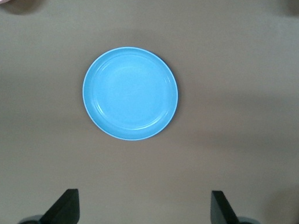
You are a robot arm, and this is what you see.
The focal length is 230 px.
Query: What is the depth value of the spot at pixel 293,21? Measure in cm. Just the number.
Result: 42.3
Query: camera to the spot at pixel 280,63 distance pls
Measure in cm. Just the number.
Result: 44.7
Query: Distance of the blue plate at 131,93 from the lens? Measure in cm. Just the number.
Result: 48.6
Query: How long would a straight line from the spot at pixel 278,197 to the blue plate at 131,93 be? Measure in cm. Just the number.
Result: 44.0
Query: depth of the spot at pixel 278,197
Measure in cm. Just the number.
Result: 53.4
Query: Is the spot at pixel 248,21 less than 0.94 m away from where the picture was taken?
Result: Yep.
